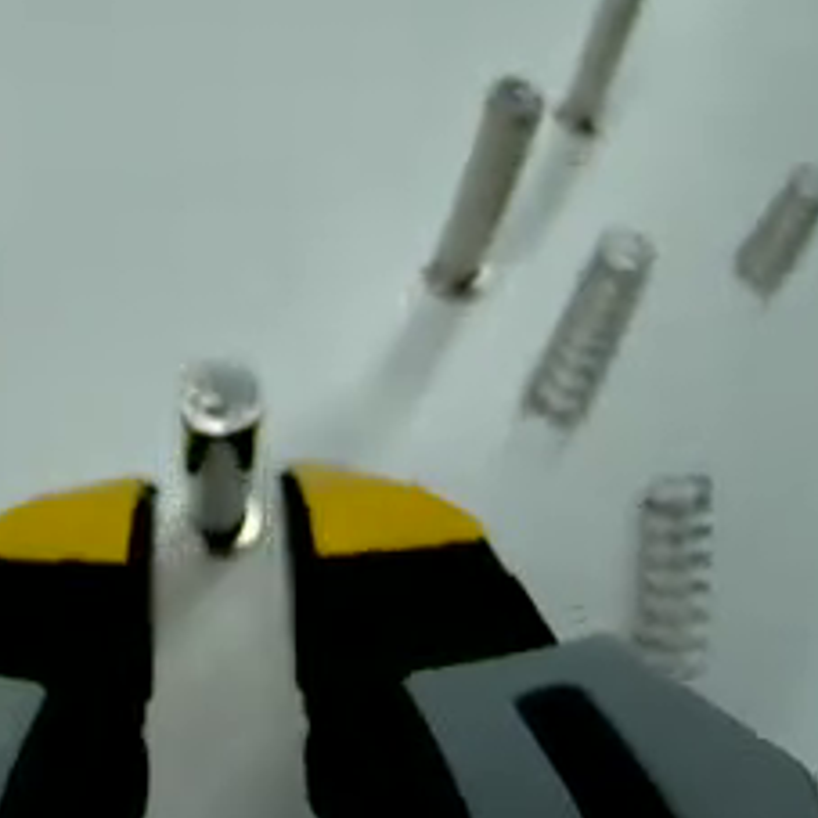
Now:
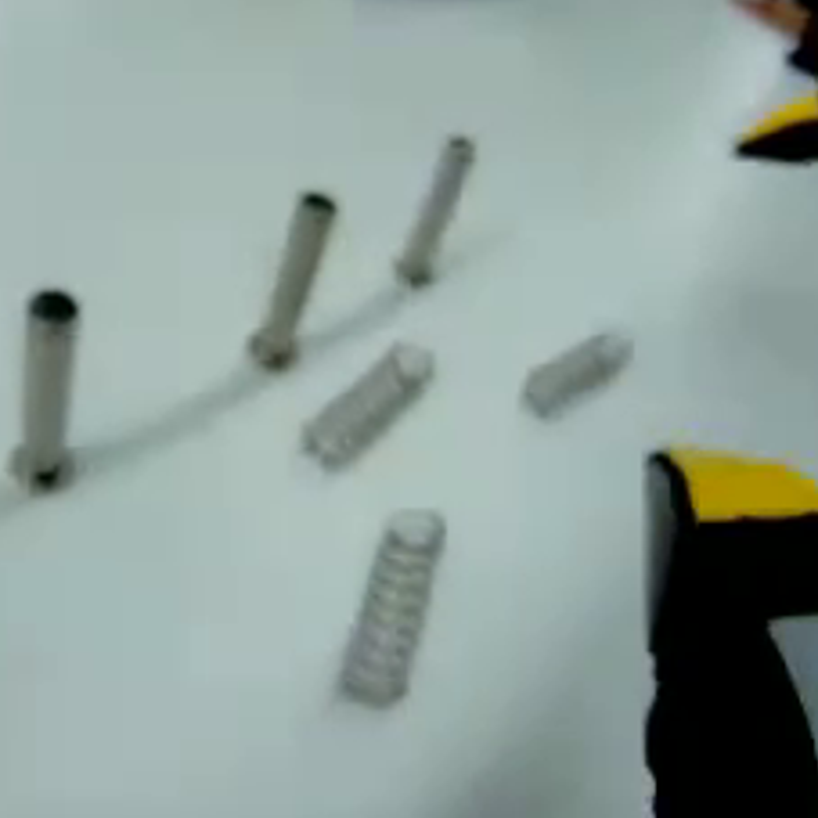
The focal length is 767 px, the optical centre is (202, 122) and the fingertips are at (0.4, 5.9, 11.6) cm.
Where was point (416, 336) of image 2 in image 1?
[620, 218]
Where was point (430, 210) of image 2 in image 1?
[598, 43]
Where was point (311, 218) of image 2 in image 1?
[507, 115]
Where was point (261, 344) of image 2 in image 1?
[442, 270]
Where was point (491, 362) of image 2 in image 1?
[693, 227]
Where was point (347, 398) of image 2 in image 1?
[567, 320]
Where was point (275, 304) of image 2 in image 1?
[461, 216]
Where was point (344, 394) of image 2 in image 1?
[563, 316]
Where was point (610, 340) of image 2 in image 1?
[806, 180]
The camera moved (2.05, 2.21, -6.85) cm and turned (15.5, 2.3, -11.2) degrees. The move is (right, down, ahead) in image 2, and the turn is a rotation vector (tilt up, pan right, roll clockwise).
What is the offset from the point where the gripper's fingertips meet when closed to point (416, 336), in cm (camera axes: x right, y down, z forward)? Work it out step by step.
Match in image 1: (620, 218)
Lens distortion: noticeable, but triangulation still works here
Corrected for the turn = (620, 218) rotated by (-15.5, -2.3, 11.2) degrees = (567, 521)
Disparity in y = 521 − 336 = 185 px
Pixels from centre = 521 − 122 = 399 px
Depth = (focal length × move down − pixels from centre × move ahead) / disparity = (767 × 2.21 − 399 × (-6.85)) / 185 = (1695.07 − (-2733.15)) / 185 = 4428.22 / 185 = 23.9 cm
Right of the camera ≈ 7.1 cm
Down from the camera ≈ 7.1 cm
From the fingertips = (right, down, depth) − fingertips = (7.1, 7.1, 23.9) − (0.4, 5.9, 11.6) = (6.7, 1.2, 12.3) cm
Is that point where the fingertips would close? no
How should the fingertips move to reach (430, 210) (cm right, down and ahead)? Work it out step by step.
Match in image 1: (598, 43)
Lens distortion: too large to triangulate
Estimated depth ≈ 26.4 cm
Right of the camera ≈ 8.2 cm
Down from the camera ≈ 3.1 cm
From the fingertips = (right, down, depth) − fingertips = (8.2, 3.1, 26.4) − (0.4, 5.9, 11.6) = (7.8, -2.8, 14.8) cm
Is that point where the fingertips would close? no
